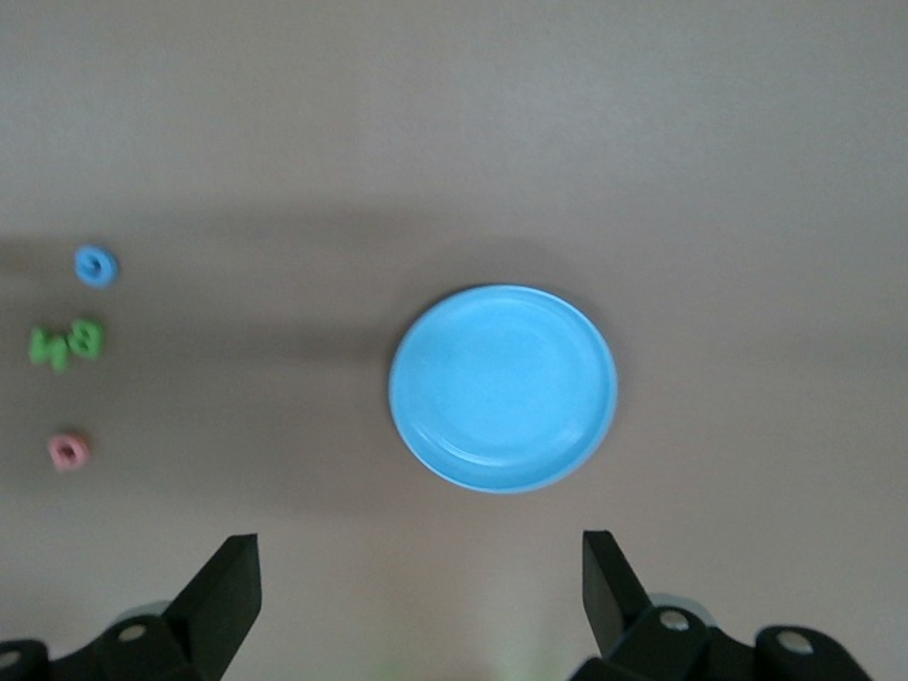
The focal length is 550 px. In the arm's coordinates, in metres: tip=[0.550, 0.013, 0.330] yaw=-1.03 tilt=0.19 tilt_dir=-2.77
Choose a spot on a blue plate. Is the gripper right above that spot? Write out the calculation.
Blue plate: pixel (502, 390)
Where the gripper would land: (451, 304)
Offset right in the image ~ 0.045 m
Offset up in the image ~ -0.088 m
Image right, in the arm's axes = (cos(yaw), sin(yaw)) = (cos(-1.03), sin(-1.03)) = (0.515, -0.857)
Image up, in the arm's axes = (-sin(yaw), cos(yaw)) = (0.857, 0.515)
Move = offset right * image right + offset up * image up = 0.045 * (0.515, -0.857) + (-0.088) * (0.857, 0.515) = (-0.052, -0.084) m
Target = tip + move = (0.550, 0.013) + (-0.052, -0.084) = (0.498, -0.071) m
Length of the move = sqrt((-0.052)**2 + (-0.084)**2) = 0.099 m
Lined up (within 0.02 m)? 0.099 >= 0.02, so no
